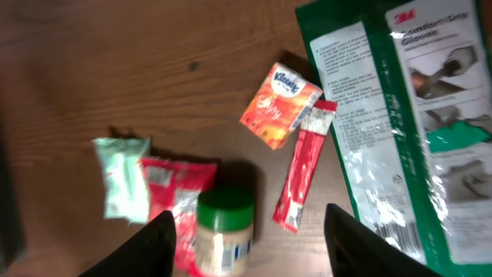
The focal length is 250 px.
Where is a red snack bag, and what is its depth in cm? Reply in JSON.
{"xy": [317, 121], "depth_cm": 25.4}
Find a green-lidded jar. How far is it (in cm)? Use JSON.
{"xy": [226, 203], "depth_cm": 27.4}
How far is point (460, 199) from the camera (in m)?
0.218
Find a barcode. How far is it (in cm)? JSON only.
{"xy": [159, 174], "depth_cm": 32.5}
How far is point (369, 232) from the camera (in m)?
0.071
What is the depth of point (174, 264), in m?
0.373
